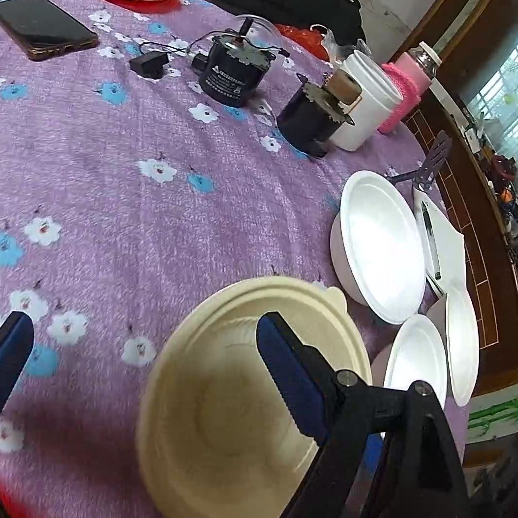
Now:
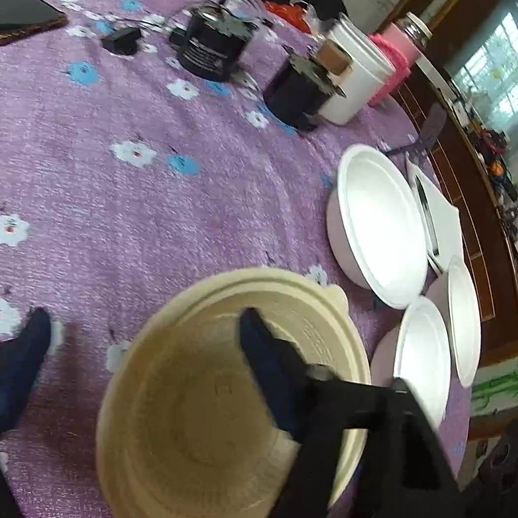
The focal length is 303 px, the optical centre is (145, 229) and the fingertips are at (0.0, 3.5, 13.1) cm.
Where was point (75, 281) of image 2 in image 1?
[99, 280]
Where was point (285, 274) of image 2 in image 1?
[298, 283]
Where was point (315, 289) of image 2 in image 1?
[326, 298]
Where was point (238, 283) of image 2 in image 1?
[256, 289]
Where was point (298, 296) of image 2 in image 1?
[311, 304]
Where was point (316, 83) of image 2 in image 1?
[326, 112]
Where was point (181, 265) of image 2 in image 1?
[195, 273]
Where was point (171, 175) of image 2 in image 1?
[190, 192]
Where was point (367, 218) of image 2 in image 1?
[368, 239]
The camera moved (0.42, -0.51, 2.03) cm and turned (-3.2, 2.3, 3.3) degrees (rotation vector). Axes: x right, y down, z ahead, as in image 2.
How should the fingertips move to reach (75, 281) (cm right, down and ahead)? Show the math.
In image 1: (99, 280)
Lens distortion: small
With the camera's turn undone = (99, 280) rotated by (3.2, -2.3, -3.3) degrees = (89, 266)
Parallax in y = 266 - 281 = -15 px
Pixels from centre = 266 - 229 = 37 px
Depth = (focal length * move down - pixels from centre * move ahead) / parallax = (303 * (-0.51) - 37 * 2.03) / (-15) = (-154.53 - 75.11) / (-15) = -229.64 / (-15) = 15.3 cm
Right of the camera ~ -3.7 cm
Down from the camera ~ 2.7 cm
From the fingertips = (right, down, depth) - fingertips = (-3.7, 2.7, 15.3) - (0.0, 3.5, 13.1) = (-3.7, -0.8, 2.2) cm
Between the fingers? no
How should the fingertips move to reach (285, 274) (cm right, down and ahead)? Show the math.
In image 1: (298, 283)
Lens distortion: too large to triangulate
Depth by eye ~ 13.0 cm
Right of the camera ~ 6.5 cm
Down from the camera ~ 2.1 cm
From the fingertips = (right, down, depth) - fingertips = (6.5, 2.1, 13.0) - (0.0, 3.5, 13.1) = (6.5, -1.4, -0.1) cm
Between the fingers? no
